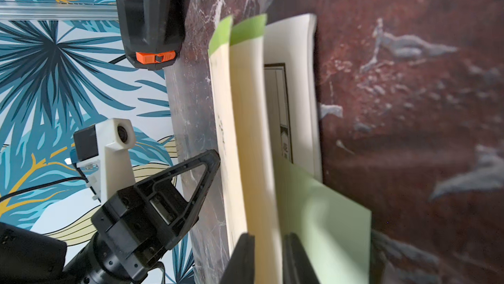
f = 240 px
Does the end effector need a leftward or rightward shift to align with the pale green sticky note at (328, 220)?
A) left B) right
B) right
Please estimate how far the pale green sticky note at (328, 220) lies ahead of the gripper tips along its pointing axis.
9 millimetres.
